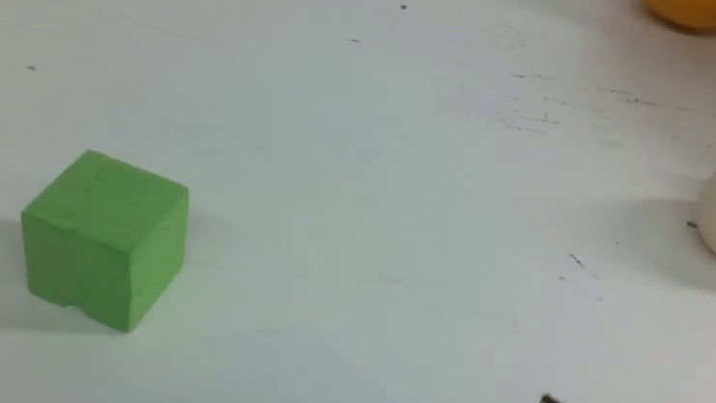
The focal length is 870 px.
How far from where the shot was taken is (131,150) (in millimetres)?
314

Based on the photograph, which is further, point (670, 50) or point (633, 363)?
point (670, 50)

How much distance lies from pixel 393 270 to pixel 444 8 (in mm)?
204

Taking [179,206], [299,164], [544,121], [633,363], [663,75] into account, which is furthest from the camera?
[663,75]

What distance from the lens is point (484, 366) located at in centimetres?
27.1

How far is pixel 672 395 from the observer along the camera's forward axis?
0.281m

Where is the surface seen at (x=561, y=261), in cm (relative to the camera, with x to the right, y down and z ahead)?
(7.3, 2.2, 32.0)

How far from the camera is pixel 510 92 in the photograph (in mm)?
406

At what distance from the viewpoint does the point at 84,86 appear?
337 millimetres

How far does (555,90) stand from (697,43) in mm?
118

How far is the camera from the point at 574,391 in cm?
27.2

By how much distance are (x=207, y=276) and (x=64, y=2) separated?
171 millimetres

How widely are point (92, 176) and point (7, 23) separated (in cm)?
14.7

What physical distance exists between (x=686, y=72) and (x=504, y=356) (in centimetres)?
24.6

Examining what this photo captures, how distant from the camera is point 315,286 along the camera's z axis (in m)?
0.282

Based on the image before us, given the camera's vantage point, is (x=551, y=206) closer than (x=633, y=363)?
No

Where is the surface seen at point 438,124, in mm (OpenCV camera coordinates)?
(34, -32, 372)

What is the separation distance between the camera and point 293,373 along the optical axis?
25.2 centimetres

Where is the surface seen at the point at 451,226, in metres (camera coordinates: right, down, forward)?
(0.034, 0.009, 0.322)

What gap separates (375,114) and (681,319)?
14.3 centimetres

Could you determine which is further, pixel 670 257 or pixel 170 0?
pixel 170 0

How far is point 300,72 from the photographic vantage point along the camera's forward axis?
1.243 ft

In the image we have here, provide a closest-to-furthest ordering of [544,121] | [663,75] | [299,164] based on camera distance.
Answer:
[299,164] → [544,121] → [663,75]
